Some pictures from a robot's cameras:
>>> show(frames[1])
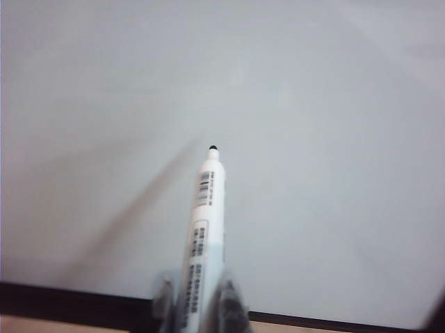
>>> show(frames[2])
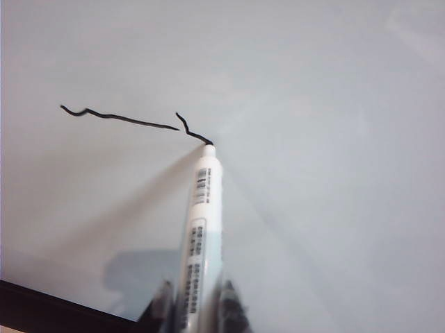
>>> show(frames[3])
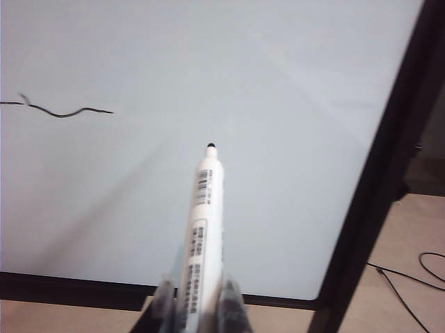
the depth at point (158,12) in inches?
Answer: 10.6
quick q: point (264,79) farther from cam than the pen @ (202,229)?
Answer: Yes.
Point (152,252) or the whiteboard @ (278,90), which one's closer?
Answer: whiteboard @ (278,90)
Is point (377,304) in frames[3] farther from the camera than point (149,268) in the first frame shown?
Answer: Yes.
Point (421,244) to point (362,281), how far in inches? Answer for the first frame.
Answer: 2.6
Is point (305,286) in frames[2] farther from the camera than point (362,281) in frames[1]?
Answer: No.
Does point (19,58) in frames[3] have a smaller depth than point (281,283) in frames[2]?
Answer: No.
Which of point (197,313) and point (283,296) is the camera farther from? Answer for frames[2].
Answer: point (283,296)
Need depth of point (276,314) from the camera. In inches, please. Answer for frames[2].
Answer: 10.1
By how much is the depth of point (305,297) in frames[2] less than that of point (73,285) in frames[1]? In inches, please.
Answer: 4.7
